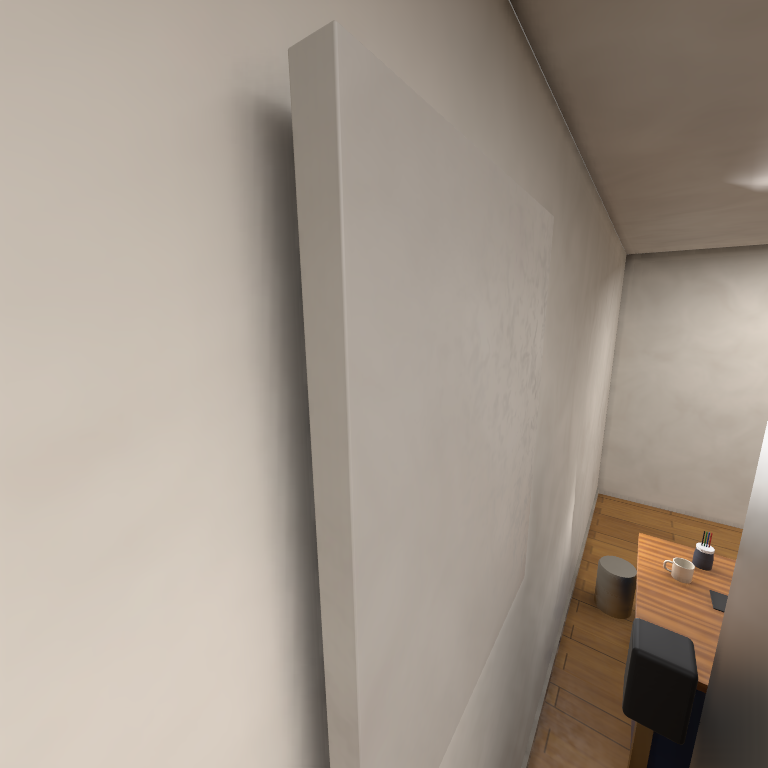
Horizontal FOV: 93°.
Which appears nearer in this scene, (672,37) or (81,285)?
(81,285)

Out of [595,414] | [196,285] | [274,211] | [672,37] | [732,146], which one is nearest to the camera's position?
[196,285]

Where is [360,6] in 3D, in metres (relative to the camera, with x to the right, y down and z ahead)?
(-0.021, -0.333, 0.319)

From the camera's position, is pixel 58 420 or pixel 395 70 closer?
pixel 58 420

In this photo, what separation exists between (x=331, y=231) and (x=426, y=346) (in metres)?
0.135

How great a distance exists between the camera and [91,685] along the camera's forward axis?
0.209 metres

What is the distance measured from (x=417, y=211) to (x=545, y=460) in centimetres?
123.8

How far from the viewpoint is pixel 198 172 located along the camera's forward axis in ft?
0.736

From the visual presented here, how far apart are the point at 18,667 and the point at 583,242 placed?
5.727ft

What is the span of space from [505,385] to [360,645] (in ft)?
1.227

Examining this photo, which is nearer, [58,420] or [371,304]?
[58,420]

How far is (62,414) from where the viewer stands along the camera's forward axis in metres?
0.184

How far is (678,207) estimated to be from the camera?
1.881 metres

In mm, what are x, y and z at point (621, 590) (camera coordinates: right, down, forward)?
(1674, 1456, 2551)

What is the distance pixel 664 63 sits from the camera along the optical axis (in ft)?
2.422

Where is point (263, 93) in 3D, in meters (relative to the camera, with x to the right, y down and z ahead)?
(-0.084, -0.203, 0.254)

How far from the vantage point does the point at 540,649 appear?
5.890 ft

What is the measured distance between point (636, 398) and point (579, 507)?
76.92 inches

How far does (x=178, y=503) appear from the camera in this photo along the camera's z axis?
0.238 meters

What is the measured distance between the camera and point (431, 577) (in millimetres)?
390

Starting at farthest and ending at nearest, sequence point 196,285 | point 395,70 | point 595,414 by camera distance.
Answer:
point 595,414
point 395,70
point 196,285

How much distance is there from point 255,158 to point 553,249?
0.991 meters

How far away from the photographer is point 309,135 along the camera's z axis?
221 millimetres
